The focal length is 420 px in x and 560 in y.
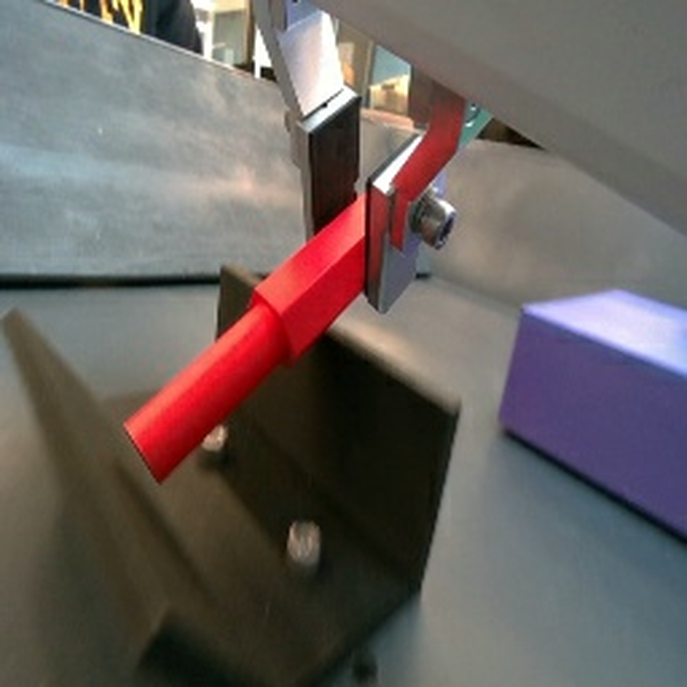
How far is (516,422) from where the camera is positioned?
0.223 metres

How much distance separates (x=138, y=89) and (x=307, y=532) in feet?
1.203

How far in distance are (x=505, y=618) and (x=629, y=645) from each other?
39mm

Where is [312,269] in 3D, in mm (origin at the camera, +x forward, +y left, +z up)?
(127, 7, 17)

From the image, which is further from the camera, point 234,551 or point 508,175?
point 508,175

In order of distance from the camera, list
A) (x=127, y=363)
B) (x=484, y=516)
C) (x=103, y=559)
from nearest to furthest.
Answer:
(x=103, y=559)
(x=484, y=516)
(x=127, y=363)

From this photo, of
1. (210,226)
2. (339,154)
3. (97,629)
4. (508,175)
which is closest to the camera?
(97,629)

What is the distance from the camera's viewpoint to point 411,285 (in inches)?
20.05

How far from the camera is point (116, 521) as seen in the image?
73mm

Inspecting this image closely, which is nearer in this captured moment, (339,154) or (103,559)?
(103,559)

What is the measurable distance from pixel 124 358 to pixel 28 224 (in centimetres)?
12.5

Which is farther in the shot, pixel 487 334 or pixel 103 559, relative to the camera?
pixel 487 334

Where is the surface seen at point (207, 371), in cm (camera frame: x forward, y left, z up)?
(11.1, 3.4, -0.6)

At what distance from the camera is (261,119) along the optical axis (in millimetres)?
464

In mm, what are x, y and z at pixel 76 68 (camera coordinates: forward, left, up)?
(337, 211, 168)

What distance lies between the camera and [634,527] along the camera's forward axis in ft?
0.593

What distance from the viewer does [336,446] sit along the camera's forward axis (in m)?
0.141

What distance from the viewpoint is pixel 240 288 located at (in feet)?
0.579

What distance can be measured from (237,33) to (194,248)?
12.368 feet

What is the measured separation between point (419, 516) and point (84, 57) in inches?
15.36

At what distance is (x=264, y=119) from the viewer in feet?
1.536

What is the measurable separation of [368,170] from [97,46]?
343 millimetres

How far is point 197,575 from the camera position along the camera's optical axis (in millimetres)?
105
